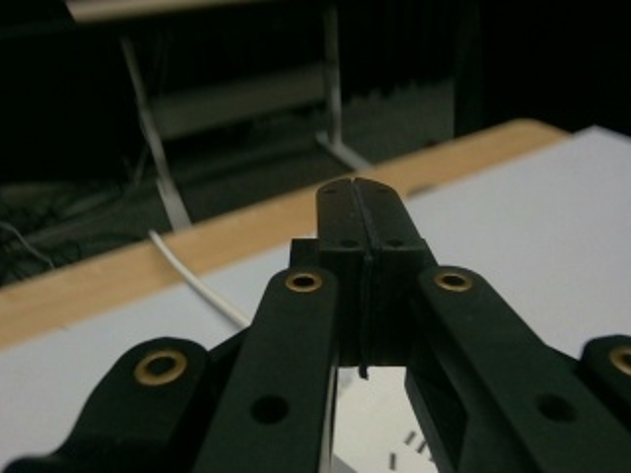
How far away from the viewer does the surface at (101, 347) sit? 11.8 in
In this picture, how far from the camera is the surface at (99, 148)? 72.8 in
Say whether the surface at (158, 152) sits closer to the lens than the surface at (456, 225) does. no
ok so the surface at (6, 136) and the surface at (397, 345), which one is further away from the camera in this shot the surface at (6, 136)
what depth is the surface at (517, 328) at 2.5 in
